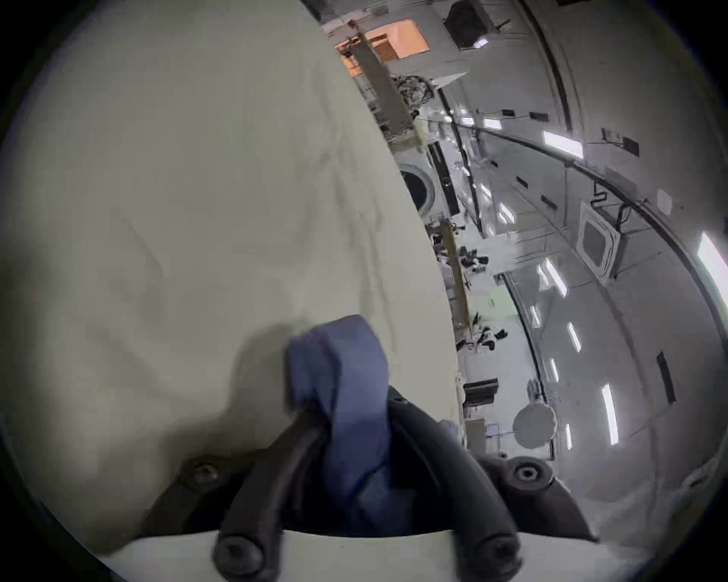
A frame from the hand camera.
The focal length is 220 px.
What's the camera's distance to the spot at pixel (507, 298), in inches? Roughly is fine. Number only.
194
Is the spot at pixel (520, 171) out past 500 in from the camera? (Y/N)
N
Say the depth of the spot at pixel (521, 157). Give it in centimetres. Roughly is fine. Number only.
610
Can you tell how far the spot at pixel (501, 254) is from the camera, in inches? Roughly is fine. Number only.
245
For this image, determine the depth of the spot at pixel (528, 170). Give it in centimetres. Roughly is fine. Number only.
612
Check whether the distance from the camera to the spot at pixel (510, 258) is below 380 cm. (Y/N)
N
